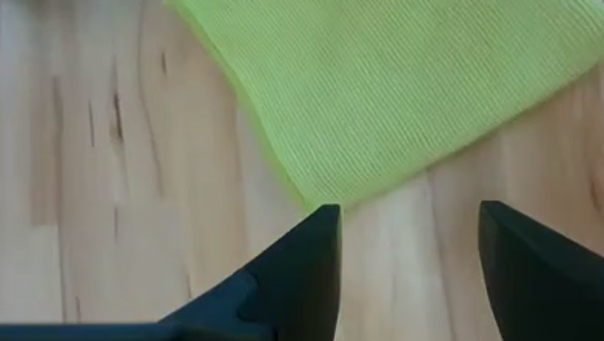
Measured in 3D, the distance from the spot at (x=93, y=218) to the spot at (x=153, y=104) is 3.0 inches.
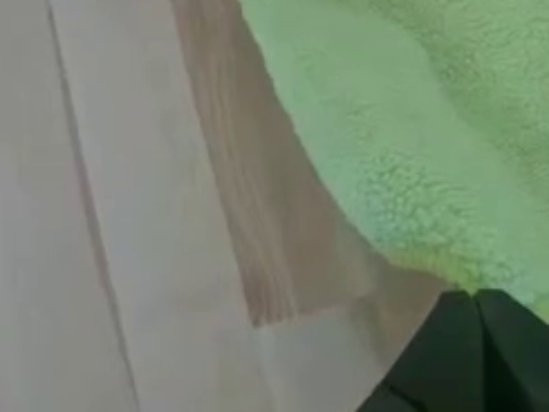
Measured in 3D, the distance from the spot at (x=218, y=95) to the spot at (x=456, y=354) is 8.2 inches.
